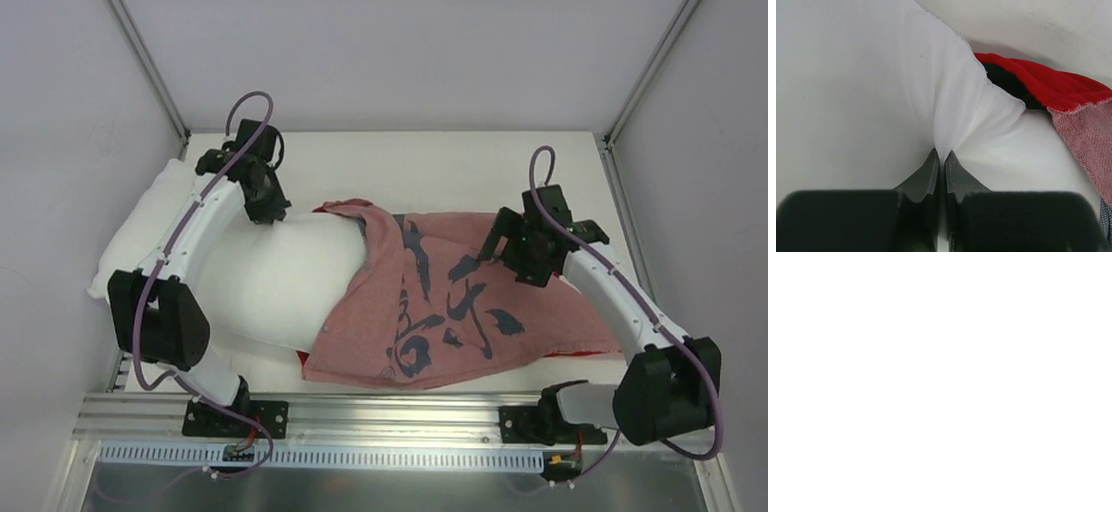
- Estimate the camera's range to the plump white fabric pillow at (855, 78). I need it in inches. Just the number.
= 8.5
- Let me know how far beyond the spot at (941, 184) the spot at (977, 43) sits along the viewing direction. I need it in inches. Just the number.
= 5.0
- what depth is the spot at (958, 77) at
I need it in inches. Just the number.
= 6.7
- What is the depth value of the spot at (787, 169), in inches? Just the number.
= 9.2
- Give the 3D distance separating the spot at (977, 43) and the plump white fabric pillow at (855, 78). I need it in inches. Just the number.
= 5.6
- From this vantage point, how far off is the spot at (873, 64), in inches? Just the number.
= 8.3
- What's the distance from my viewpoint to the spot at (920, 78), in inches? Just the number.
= 7.6
